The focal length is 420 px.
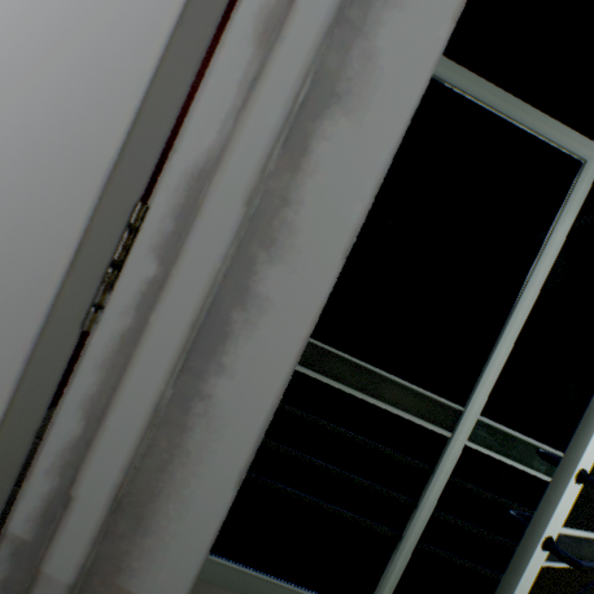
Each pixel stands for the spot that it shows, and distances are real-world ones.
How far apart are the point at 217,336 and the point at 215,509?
0.75 ft

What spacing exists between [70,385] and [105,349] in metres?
0.06

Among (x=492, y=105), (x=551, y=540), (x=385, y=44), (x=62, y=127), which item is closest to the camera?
(x=62, y=127)

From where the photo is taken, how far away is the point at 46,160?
0.49 meters

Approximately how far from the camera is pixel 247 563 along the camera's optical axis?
1515mm

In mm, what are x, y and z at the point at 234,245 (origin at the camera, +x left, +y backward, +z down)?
(75, -518, -60)

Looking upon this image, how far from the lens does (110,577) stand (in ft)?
1.77

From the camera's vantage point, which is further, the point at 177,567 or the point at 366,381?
the point at 366,381

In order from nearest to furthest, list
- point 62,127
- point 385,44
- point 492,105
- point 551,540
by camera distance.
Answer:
point 62,127, point 385,44, point 551,540, point 492,105

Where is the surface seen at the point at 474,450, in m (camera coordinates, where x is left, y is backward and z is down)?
(-0.69, -1.52, 0.60)

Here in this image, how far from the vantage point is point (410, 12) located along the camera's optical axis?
534mm

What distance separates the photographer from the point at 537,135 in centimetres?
149

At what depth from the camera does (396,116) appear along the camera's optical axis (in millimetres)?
535

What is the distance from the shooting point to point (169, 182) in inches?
21.0

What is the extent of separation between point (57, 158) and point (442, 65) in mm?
1411

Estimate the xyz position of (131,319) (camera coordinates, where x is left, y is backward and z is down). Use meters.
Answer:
(0.20, -0.53, 0.03)

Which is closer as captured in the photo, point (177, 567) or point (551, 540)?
point (177, 567)

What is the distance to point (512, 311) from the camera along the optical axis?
1.49 m

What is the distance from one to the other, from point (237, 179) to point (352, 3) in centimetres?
26

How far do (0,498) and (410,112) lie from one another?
27.4 inches

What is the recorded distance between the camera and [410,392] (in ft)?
4.93

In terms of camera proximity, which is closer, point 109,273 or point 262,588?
point 109,273

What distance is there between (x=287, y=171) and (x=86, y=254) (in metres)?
0.25
